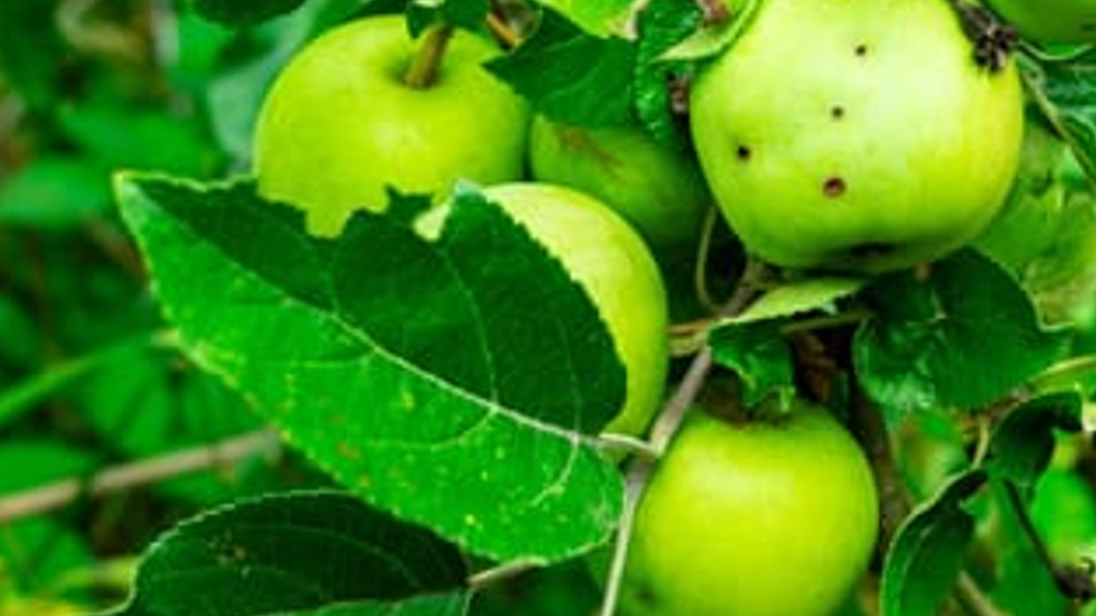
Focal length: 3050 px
What would the green leaf at pixel (400, 358) measure tip to tip in centimeters?
I'd put the green leaf at pixel (400, 358) at 9.8cm.

Camera distance of the green leaf at pixel (400, 358) in centimeters?
That's 52.4cm.

Any idea how wide the green leaf at pixel (400, 358) is in centimeters?
My estimate is 5.3cm.

How far do you reckon the green apple at pixel (856, 127) is from the green leaf at pixel (400, 358) in centimeters?
Just about 9.5cm.

Compute the depth of the green apple at pixel (856, 127) in camera coordinates. I need it in centimeters.
55.8cm from the camera.

